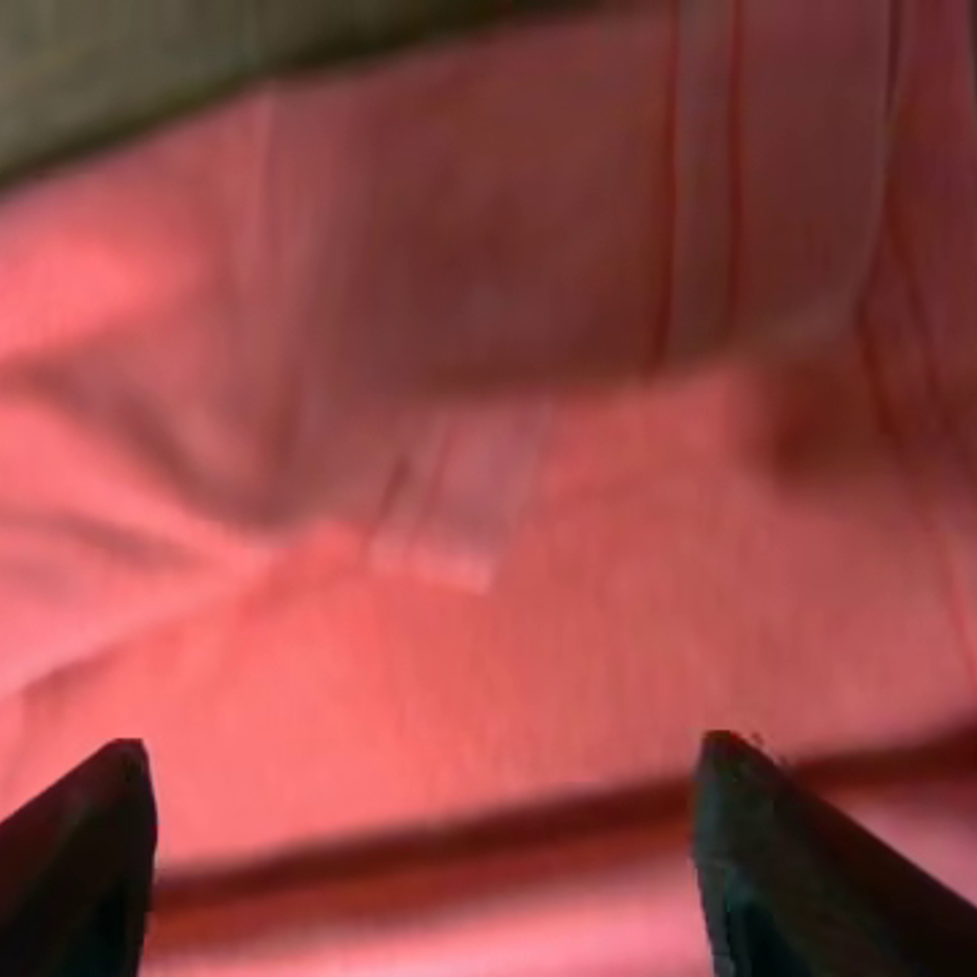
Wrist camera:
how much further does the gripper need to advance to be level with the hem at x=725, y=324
4.4 centimeters
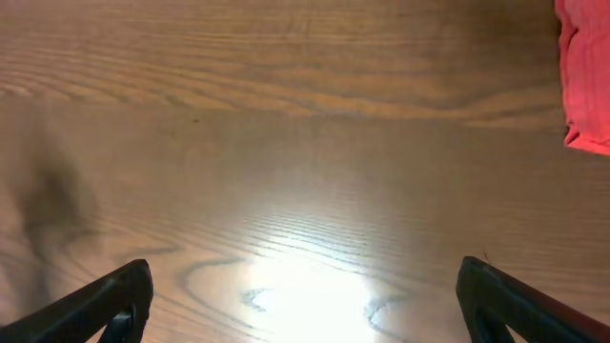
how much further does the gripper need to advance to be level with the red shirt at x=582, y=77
21.2 centimeters
